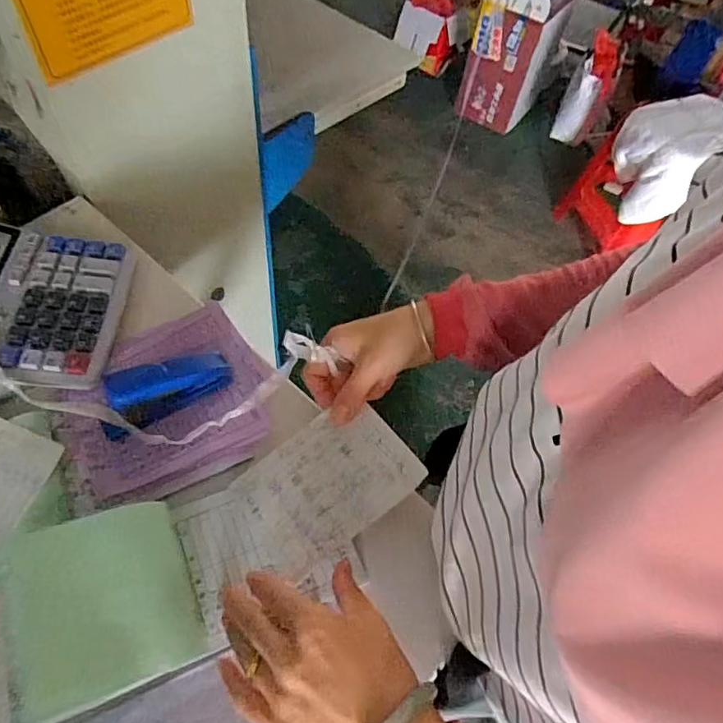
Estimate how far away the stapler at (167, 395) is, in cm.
44.1
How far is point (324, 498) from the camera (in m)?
0.403
